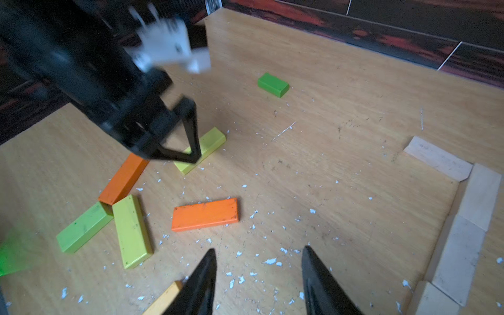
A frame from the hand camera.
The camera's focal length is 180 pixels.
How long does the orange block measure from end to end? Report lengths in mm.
91
